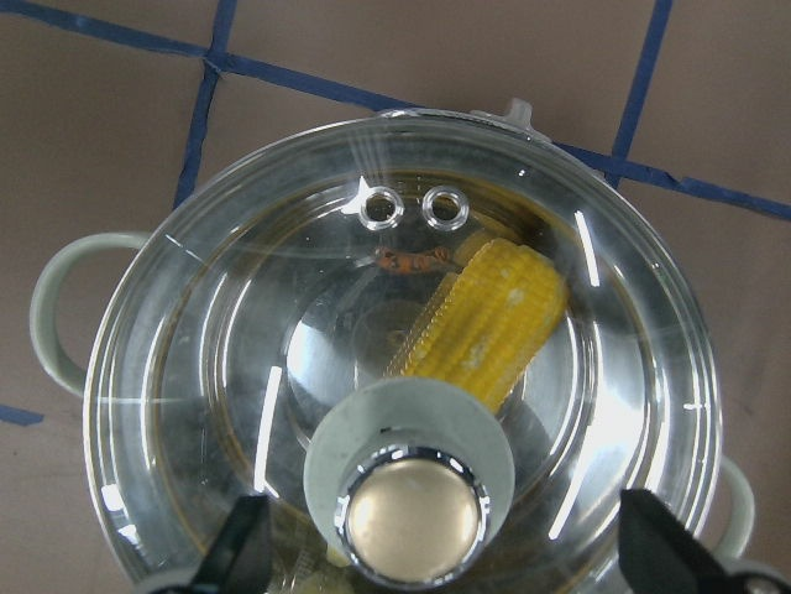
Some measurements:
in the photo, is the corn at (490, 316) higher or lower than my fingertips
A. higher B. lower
A
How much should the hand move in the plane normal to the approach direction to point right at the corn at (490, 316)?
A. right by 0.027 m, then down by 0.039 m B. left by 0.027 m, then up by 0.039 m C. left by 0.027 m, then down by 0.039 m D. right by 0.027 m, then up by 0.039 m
D
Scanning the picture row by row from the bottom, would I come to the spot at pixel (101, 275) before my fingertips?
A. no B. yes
A
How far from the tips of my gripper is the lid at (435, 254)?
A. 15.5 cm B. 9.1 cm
A
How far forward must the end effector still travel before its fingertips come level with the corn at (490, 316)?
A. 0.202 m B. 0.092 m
B
